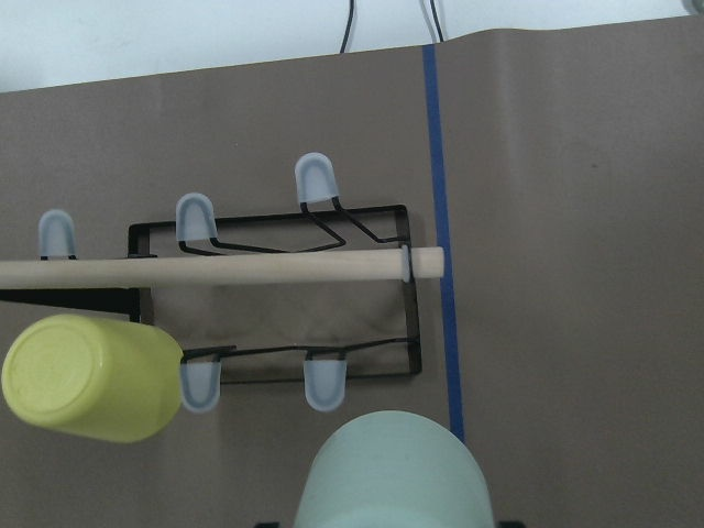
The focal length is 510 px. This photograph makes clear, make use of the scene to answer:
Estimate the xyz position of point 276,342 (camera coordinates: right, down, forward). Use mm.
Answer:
(-63, 64, 427)

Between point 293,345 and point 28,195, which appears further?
point 28,195

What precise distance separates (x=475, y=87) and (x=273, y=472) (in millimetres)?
365

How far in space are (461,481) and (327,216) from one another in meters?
0.296

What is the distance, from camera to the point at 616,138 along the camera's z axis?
42.2cm

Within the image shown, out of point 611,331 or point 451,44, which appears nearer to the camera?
point 611,331

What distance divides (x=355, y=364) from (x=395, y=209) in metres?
0.134

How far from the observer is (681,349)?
40.3 cm

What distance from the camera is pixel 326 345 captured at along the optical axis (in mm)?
421

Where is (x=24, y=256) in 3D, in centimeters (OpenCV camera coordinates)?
(-29.2, -0.8, 45.5)

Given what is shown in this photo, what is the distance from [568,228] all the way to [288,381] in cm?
26.3

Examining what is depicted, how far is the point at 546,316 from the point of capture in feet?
1.357

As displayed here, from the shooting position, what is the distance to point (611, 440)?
15.81 inches

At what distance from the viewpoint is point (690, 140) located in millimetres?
417

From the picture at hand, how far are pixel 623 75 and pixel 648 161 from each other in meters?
0.076

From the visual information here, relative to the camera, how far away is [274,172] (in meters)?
0.444

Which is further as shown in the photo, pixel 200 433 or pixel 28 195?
pixel 28 195

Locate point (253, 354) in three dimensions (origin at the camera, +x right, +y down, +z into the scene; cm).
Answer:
(-8.3, 7.4, 42.9)

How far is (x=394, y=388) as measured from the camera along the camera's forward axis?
41.8cm

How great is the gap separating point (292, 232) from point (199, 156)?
108mm

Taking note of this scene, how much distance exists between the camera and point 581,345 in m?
0.410
